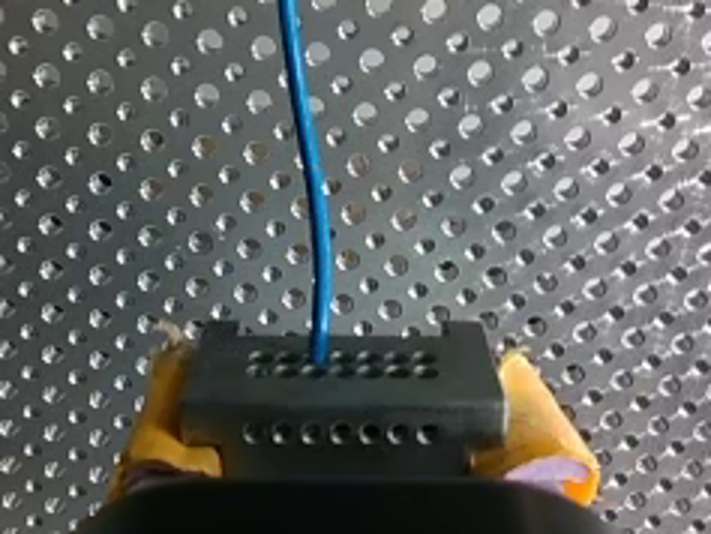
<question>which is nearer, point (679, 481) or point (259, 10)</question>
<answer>Point (259, 10).</answer>
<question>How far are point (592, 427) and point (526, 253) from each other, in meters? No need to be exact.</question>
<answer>0.09 m.</answer>
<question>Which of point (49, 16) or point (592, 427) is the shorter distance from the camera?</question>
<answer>Point (49, 16).</answer>
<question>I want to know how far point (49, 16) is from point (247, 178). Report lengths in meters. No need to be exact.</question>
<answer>0.09 m.</answer>
